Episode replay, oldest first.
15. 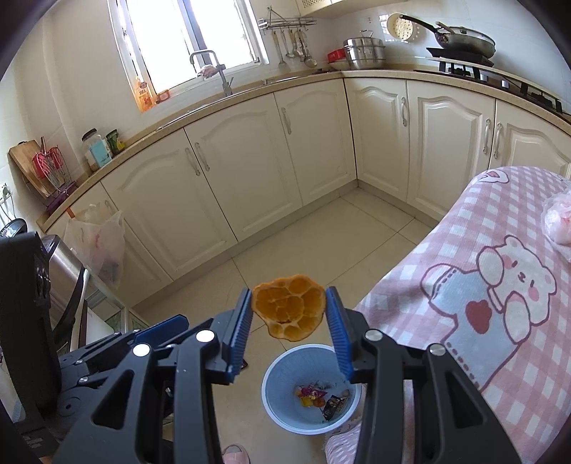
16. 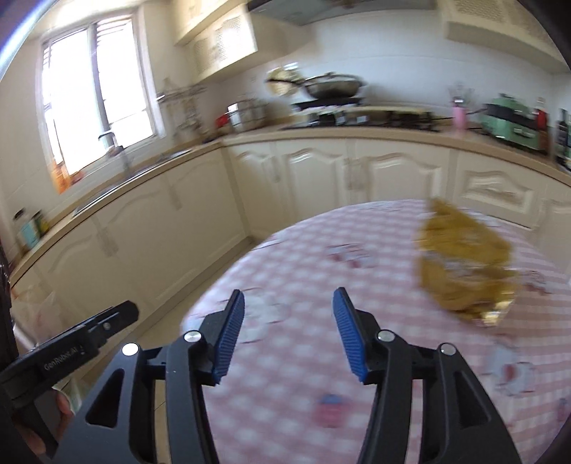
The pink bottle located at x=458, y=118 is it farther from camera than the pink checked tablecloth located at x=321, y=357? yes
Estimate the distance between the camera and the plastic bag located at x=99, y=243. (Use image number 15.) 65 centimetres
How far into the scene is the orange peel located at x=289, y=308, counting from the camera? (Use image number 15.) 11 centimetres
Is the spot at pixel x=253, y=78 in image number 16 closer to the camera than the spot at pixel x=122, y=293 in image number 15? no
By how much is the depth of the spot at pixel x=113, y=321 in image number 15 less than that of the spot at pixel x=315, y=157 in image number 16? 32 centimetres
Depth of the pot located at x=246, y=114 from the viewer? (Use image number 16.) 138 centimetres
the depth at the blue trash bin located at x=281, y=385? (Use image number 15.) 53 centimetres
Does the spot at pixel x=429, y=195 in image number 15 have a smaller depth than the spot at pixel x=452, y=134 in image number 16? no
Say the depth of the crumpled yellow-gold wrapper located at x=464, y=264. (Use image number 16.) 15 centimetres
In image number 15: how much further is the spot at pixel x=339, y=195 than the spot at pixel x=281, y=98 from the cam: 52 centimetres
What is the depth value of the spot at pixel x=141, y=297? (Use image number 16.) 100 centimetres
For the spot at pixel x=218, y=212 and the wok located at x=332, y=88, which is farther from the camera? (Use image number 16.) the spot at pixel x=218, y=212
